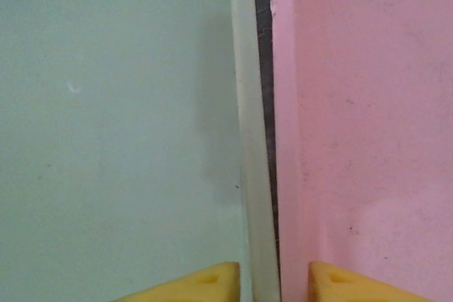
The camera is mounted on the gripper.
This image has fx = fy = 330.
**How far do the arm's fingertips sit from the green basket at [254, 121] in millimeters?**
about 46 millimeters

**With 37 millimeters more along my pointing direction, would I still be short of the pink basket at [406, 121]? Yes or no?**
yes

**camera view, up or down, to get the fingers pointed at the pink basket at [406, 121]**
up

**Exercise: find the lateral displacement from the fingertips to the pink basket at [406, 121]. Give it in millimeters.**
64 millimeters right

